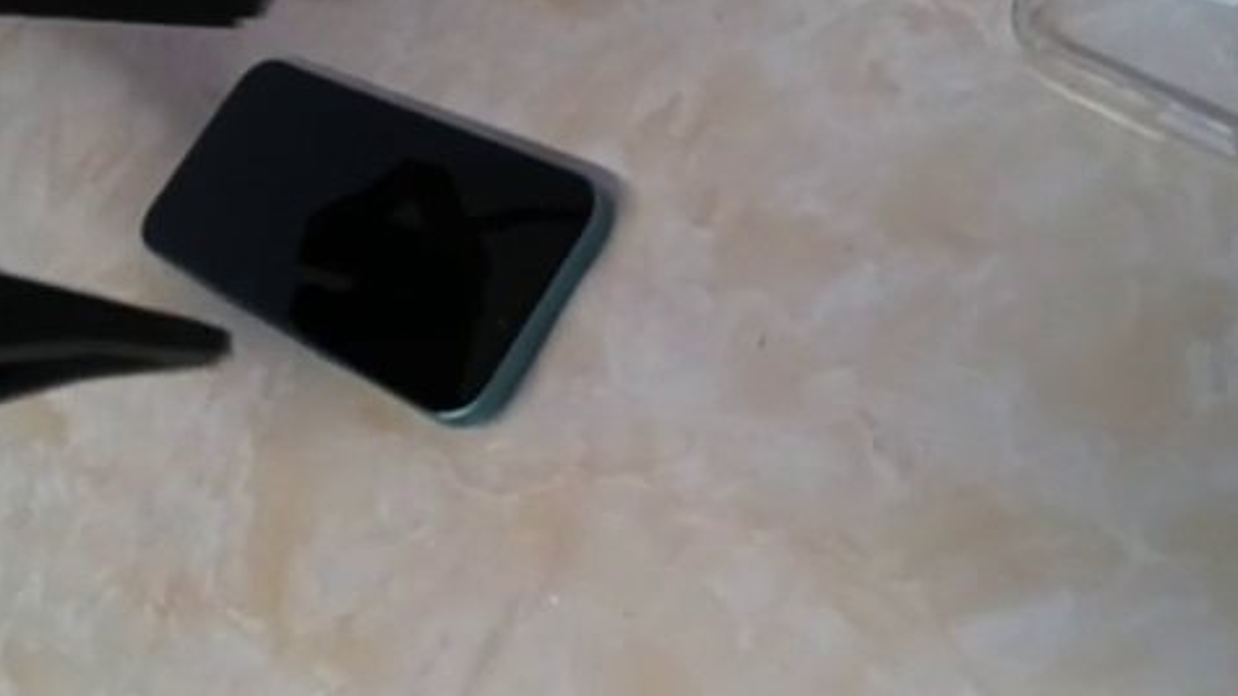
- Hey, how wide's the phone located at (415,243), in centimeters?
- Roughly 7.1 centimeters.
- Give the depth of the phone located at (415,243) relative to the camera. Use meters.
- 0.343 meters, roughly.
